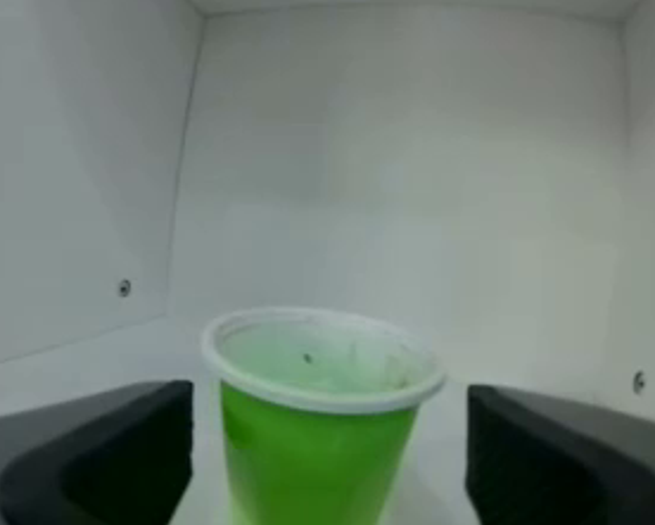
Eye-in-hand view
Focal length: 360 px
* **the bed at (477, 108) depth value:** Not in this picture.
* **depth to point (51, 238):** 0.206 m.
* **point (566, 473) distance from viewpoint:** 0.045 m.
* **point (283, 241) or the cup at (316, 450) in front:** The cup at (316, 450).
